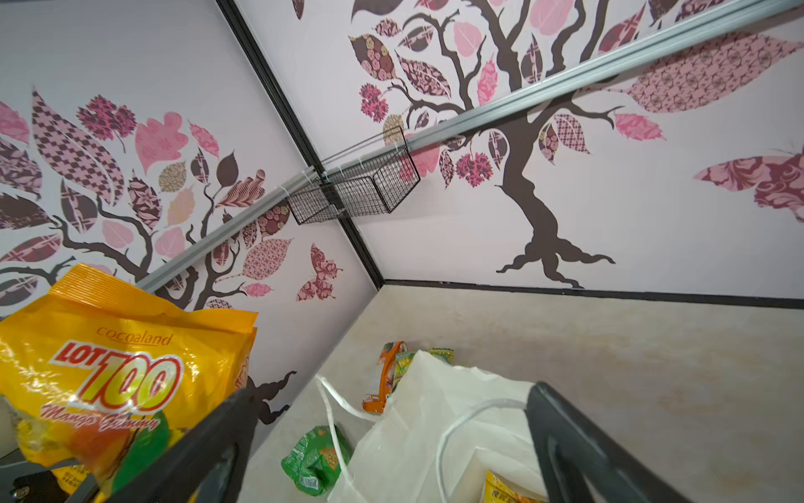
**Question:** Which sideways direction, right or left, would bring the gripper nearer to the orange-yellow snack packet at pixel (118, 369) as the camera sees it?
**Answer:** Left.

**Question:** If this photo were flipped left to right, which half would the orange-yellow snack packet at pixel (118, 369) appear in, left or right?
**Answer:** Right.

